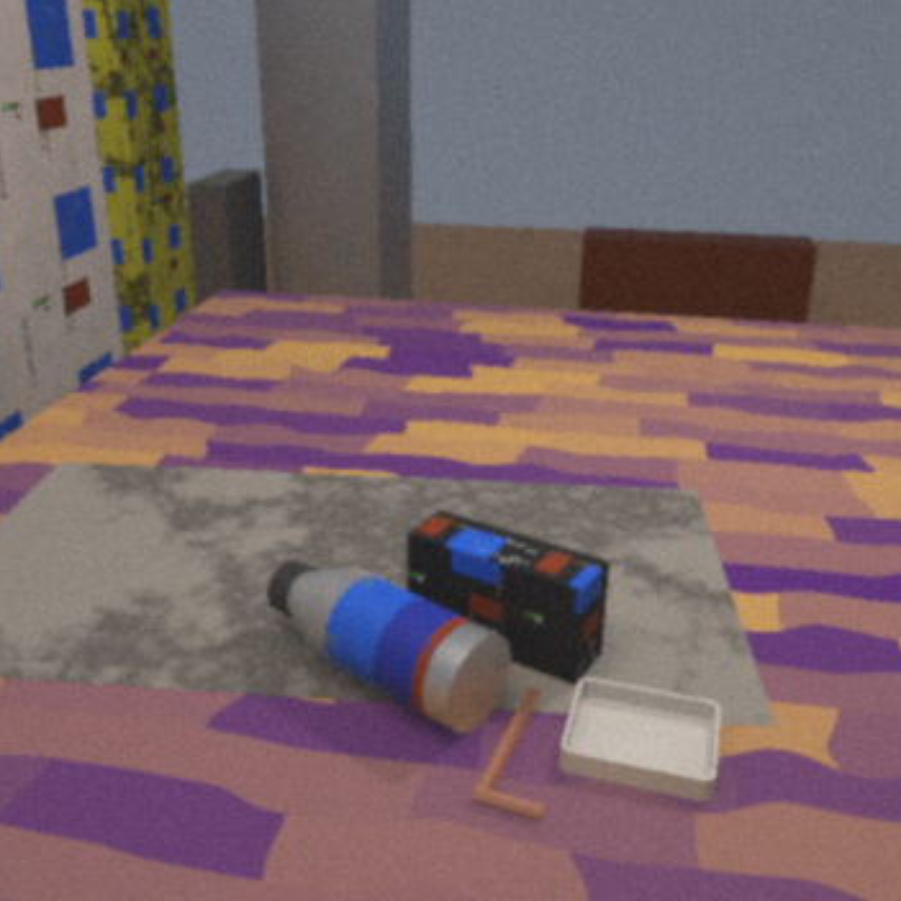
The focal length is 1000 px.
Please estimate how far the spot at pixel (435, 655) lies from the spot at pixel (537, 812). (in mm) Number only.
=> 82
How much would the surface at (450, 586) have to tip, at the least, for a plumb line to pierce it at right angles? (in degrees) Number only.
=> 90
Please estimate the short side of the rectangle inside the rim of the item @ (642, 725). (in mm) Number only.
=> 53
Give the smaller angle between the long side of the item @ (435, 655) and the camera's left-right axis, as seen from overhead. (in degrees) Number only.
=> 39
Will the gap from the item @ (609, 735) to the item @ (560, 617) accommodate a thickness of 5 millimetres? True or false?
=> true
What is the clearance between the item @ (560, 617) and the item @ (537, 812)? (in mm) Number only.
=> 17
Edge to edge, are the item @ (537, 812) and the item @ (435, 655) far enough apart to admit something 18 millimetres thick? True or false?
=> false
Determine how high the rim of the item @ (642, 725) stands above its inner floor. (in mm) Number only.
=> 10
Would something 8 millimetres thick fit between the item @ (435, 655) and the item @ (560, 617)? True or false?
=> true
